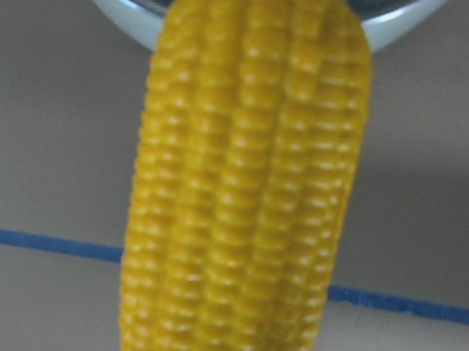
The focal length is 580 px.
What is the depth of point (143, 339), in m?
0.13
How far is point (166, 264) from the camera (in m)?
0.12
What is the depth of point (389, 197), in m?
0.35
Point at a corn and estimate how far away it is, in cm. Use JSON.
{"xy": [254, 118], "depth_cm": 11.6}
